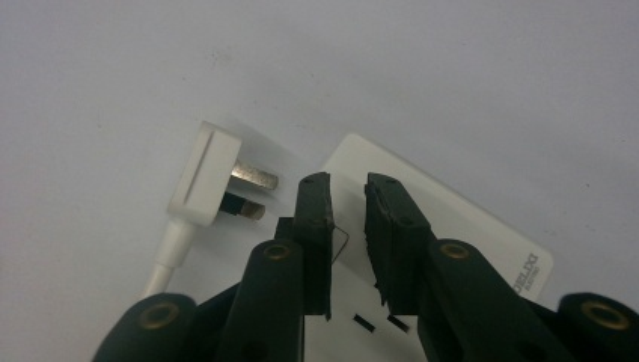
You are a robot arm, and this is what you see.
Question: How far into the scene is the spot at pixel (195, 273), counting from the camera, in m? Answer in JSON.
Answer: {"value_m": 0.137}

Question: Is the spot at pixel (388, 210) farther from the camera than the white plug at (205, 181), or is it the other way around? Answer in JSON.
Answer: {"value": "white plug at (205, 181)"}

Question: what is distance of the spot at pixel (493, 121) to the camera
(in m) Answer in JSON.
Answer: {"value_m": 0.145}

